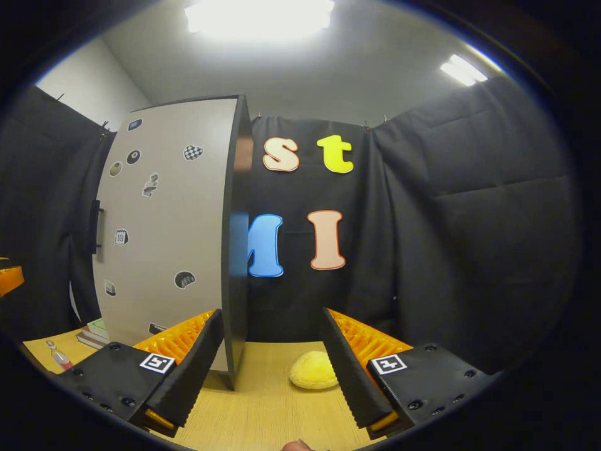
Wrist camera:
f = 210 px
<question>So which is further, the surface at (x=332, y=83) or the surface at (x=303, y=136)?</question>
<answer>surface at (x=332, y=83)</answer>
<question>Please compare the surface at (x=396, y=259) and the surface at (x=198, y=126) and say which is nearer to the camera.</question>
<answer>surface at (x=198, y=126)</answer>
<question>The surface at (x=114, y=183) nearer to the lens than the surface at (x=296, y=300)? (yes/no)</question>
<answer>yes</answer>
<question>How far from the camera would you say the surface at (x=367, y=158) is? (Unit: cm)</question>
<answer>109.4</answer>
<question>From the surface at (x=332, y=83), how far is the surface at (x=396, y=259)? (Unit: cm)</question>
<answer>165.9</answer>
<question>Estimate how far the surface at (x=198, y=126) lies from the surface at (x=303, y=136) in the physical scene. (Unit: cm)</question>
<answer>87.9</answer>
